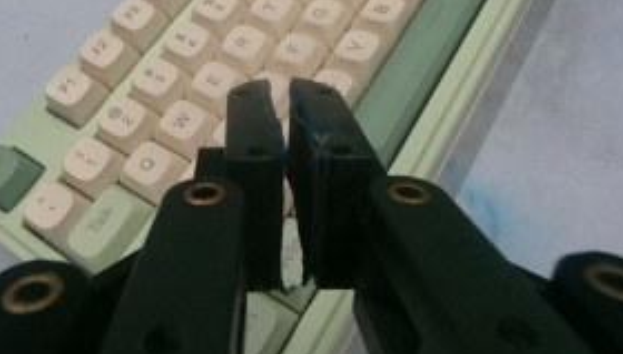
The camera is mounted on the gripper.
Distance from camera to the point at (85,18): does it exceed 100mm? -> yes
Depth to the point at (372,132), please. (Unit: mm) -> 151
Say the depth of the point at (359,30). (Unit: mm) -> 174
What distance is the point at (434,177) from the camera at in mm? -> 163
